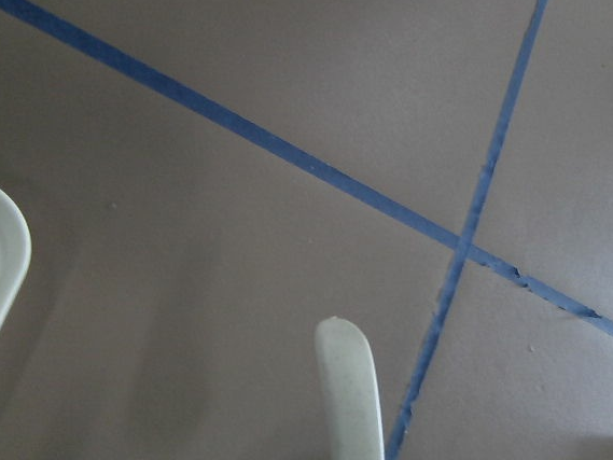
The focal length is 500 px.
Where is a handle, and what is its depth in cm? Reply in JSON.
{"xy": [349, 401], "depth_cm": 14.3}
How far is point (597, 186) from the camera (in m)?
0.375
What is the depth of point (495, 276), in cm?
33.2
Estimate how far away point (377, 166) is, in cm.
30.0
